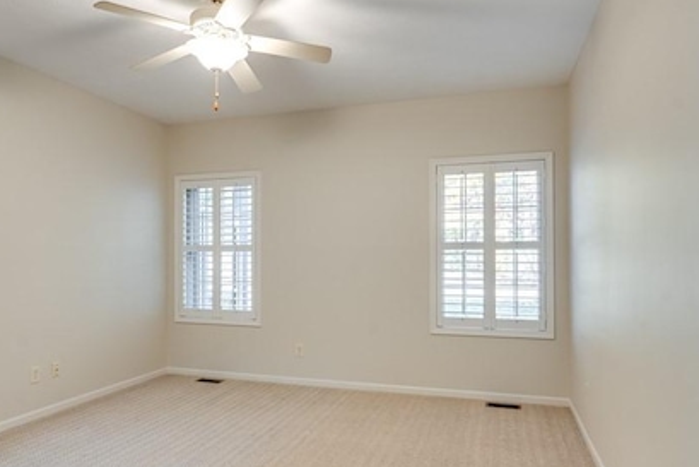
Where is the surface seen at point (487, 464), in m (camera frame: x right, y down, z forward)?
(0.83, 1.40, 2.85)

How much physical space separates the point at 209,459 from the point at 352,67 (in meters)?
2.91

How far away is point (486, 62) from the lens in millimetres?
3608

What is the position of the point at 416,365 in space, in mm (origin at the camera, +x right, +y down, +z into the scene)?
(603, 1207, 4313)

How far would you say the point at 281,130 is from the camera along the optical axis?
15.8 feet

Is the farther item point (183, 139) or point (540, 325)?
point (183, 139)

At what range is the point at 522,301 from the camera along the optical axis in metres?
4.13

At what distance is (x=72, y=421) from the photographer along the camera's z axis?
3.47 metres

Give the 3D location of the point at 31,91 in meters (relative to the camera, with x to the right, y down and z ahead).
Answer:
(-2.44, -1.08, 3.59)

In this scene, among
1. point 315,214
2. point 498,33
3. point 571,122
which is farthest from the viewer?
point 315,214

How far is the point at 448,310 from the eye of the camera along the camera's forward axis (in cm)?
428

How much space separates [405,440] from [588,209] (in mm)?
1928

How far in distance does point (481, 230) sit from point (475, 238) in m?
0.09

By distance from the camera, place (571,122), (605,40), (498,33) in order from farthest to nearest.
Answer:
(571,122), (498,33), (605,40)

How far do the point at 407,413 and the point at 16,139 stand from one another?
3.65 m

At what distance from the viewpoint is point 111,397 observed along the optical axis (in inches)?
161

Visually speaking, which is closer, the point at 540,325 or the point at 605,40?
the point at 605,40

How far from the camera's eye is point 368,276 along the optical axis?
449 centimetres

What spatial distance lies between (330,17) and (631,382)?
248 centimetres

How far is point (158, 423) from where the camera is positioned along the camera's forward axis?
137 inches

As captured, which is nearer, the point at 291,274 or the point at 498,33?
the point at 498,33

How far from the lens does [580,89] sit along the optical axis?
11.3 feet

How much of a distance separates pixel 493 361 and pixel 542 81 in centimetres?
239
